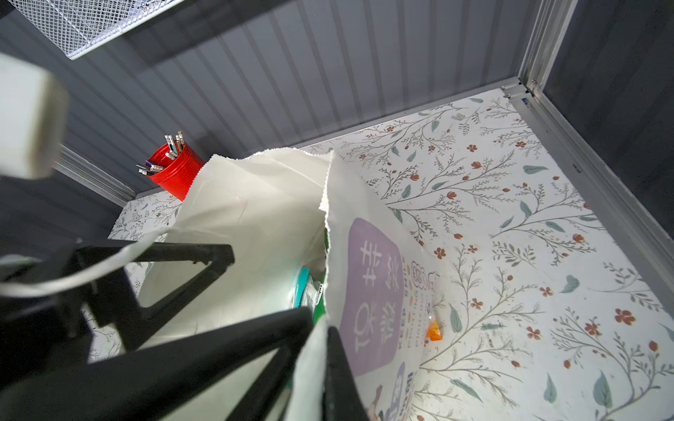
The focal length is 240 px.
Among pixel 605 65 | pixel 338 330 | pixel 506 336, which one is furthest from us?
pixel 605 65

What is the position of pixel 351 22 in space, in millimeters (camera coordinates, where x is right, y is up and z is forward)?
(51, 323, 445)

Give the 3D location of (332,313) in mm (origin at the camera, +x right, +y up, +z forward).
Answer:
(3, -41, 96)

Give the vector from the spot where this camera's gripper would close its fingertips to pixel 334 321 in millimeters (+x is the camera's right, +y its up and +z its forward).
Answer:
(5, 6, 2)

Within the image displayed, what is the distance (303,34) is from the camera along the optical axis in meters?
0.460

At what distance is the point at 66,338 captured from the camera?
0.296ft

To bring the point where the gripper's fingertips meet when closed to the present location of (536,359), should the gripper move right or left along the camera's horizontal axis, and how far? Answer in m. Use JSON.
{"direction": "right", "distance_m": 0.251}

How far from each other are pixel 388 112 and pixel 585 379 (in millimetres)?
536

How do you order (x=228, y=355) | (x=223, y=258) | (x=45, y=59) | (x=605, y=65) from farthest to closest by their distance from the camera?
(x=45, y=59) → (x=605, y=65) → (x=223, y=258) → (x=228, y=355)

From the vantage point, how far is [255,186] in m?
0.196

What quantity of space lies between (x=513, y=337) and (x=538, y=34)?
52.0 cm

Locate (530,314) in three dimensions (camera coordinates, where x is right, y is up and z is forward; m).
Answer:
(0.262, -0.130, 0.300)

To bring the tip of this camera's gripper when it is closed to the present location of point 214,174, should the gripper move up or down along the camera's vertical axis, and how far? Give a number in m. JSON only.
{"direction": "up", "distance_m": 0.073}

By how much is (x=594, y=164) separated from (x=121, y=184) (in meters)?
1.196

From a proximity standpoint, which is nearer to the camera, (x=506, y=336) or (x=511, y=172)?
(x=506, y=336)

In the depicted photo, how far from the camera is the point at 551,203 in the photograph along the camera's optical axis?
35.6 centimetres

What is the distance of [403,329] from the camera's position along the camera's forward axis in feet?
0.534

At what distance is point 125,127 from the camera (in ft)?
2.049

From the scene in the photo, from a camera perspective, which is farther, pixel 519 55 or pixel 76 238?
pixel 76 238

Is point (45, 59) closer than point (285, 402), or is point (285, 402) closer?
point (285, 402)

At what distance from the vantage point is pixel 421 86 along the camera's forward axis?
1.788ft

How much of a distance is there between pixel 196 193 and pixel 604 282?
46.7cm

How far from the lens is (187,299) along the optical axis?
15.7 centimetres

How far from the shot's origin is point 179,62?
49.8 centimetres

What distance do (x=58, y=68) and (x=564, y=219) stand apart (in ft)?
3.198

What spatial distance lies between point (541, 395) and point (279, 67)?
0.633m

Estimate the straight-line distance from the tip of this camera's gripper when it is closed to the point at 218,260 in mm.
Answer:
104
